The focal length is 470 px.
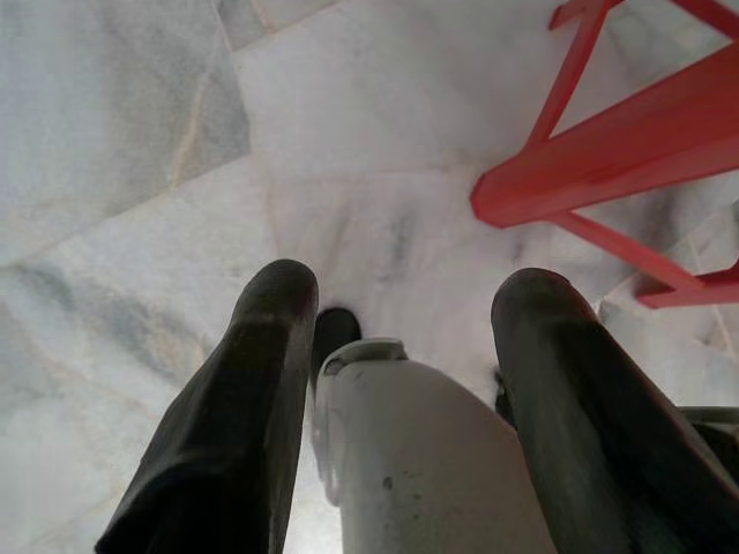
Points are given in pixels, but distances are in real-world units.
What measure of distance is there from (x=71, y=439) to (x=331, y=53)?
60.6 centimetres

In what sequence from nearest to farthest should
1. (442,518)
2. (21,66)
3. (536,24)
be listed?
(442,518) < (21,66) < (536,24)

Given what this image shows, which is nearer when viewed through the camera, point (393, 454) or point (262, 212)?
point (393, 454)

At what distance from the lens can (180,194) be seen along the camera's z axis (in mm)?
610

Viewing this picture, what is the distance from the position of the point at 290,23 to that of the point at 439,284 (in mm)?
404

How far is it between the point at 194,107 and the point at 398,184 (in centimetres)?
28.5

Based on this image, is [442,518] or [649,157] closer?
[442,518]

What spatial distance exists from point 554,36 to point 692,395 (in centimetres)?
57.5

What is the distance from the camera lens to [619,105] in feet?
1.375

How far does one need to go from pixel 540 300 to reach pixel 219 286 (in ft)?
1.885

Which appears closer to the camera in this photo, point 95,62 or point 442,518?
point 442,518

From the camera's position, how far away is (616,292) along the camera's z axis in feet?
2.264

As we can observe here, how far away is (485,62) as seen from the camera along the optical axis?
66.2cm

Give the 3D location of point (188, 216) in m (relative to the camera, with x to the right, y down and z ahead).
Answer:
(-0.238, -0.076, 0.611)

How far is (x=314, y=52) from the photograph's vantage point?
631 mm

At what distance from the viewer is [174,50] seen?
0.609m

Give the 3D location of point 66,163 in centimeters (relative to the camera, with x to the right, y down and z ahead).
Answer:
(-38.8, -14.2, 59.4)

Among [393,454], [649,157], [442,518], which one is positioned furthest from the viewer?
[649,157]

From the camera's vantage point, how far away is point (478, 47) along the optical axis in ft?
2.169

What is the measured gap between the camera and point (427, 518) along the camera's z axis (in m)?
0.105

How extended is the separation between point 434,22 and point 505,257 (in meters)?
0.343

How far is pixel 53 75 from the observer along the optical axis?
0.592 metres

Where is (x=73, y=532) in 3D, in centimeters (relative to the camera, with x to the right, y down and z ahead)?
(-38.0, 32.8, 59.5)
